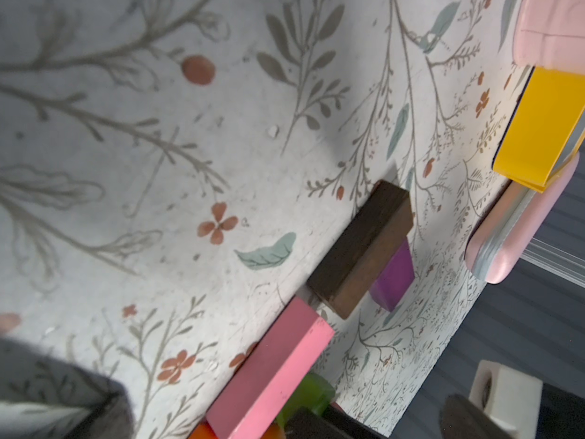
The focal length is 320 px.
How long do you think the brown block at column 353, row 264 is? [mm] A rough figure will do. Number only.
60

camera to the brown block at column 353, row 264 distance pls
[mm] A rough figure will do. Number only.
138

Give an estimate of the distance between the pink block at column 247, row 406 and the purple block at column 397, row 277. [mm] A rough figure will do. Number only.
107

i need the depth for the purple block at column 397, row 277
[mm] A rough figure will do. Number only.
184

